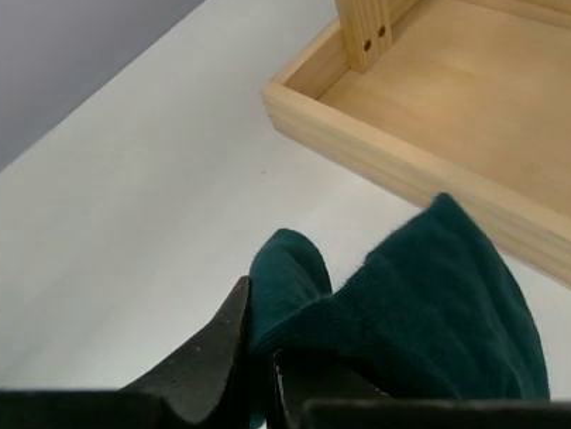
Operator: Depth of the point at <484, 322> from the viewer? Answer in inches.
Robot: 5.1 inches.
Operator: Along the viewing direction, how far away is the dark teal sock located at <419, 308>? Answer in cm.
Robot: 12.0 centimetres.
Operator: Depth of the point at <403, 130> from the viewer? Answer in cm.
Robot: 47.0 centimetres.
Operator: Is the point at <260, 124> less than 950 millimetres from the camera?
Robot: Yes.
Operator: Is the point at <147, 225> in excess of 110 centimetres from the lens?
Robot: No.
